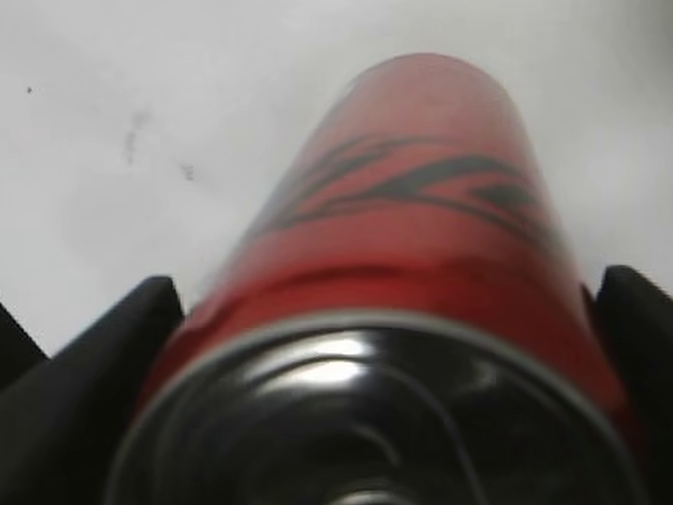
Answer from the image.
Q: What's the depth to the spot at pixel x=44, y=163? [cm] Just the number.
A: 22.7
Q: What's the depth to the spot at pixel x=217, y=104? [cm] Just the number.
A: 21.2
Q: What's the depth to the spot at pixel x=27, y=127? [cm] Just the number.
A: 22.4
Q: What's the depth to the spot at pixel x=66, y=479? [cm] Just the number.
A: 8.7
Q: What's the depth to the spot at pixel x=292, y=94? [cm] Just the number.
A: 20.7
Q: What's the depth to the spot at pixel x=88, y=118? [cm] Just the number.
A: 22.0
